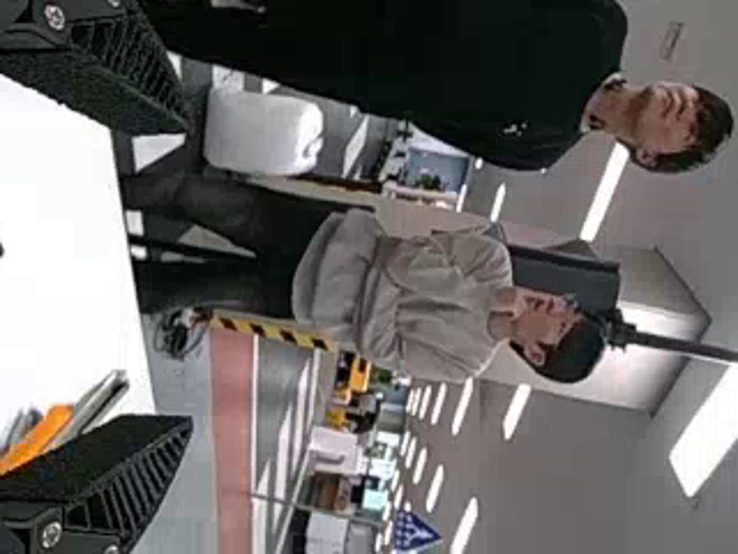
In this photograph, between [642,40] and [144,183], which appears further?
[642,40]

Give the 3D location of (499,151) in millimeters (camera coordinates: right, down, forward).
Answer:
(352, -340, 1341)

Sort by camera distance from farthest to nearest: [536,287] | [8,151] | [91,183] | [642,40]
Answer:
[642,40], [536,287], [91,183], [8,151]

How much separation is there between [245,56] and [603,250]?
255.9 cm

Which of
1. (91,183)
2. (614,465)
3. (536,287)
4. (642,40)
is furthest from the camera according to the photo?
(642,40)

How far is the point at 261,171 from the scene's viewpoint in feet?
8.07

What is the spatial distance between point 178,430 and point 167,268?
4.429 feet

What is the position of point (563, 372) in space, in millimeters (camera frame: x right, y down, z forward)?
(520, 256, 1323)

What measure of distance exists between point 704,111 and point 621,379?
198.1 centimetres

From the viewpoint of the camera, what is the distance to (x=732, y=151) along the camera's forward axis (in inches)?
103.12

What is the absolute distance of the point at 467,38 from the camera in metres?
1.15

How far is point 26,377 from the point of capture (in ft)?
1.58

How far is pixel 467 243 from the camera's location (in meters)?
1.39

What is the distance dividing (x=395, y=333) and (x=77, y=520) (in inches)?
48.54

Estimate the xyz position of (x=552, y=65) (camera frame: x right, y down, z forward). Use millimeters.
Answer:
(432, -498, 1161)

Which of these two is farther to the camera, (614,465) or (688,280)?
(614,465)

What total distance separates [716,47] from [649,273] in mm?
1468

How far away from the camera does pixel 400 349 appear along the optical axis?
138.4 centimetres

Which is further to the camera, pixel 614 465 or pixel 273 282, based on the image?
pixel 614 465

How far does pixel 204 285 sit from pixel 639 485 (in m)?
2.74

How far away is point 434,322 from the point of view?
134.0 centimetres

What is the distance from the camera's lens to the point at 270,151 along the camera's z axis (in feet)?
7.89

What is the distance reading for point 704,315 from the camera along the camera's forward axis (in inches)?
98.81
